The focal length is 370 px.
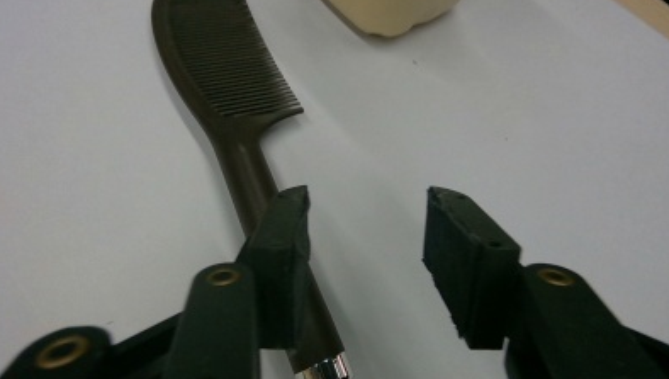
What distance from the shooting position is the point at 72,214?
0.145 meters

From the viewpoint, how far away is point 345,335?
0.141m

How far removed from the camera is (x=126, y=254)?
0.464 ft

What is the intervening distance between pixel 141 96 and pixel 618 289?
0.779ft

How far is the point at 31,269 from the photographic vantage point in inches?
5.29

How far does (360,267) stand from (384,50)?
0.410 feet

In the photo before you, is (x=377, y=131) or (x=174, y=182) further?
(x=377, y=131)

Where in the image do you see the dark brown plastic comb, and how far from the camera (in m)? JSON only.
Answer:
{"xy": [233, 101], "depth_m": 0.169}

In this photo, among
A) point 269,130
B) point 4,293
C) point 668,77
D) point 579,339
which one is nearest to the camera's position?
point 579,339

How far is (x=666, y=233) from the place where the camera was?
0.184 meters

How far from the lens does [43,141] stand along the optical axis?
15.6 cm

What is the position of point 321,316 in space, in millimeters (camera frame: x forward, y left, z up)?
(100, 3, -35)

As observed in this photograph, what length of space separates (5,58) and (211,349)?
19.7 cm

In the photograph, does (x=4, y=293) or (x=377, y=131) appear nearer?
(x=4, y=293)

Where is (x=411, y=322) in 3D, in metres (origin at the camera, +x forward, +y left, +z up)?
(0.146, -0.031, -0.053)

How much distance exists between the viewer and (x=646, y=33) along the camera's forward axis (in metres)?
0.249

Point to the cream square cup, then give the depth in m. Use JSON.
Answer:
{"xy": [389, 11], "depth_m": 0.186}

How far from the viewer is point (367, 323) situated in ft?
0.471

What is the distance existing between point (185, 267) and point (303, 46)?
128 millimetres
